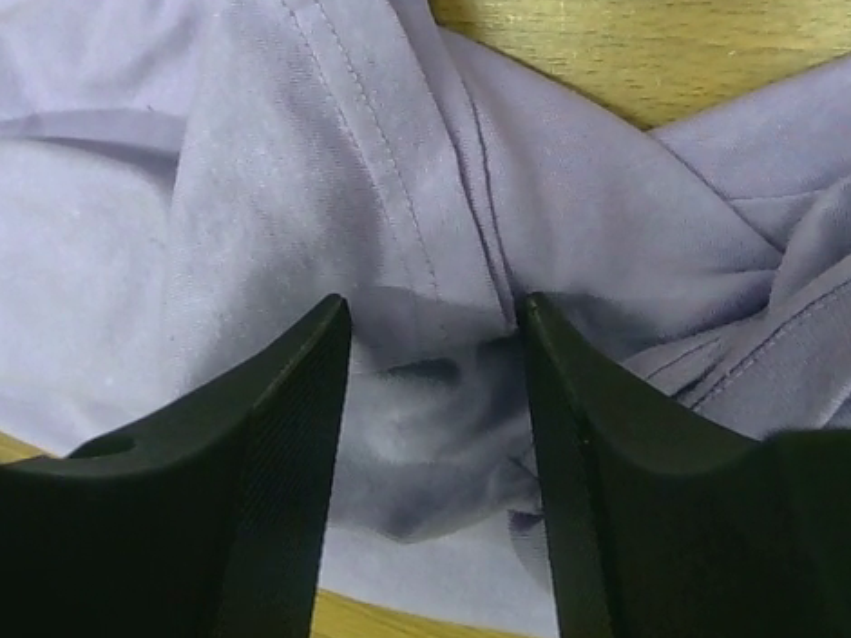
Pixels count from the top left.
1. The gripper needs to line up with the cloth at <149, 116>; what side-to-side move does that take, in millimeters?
Estimate: 82 mm left.
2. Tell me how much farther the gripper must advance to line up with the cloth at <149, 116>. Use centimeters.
The cloth at <149, 116> is 7.0 cm ahead.
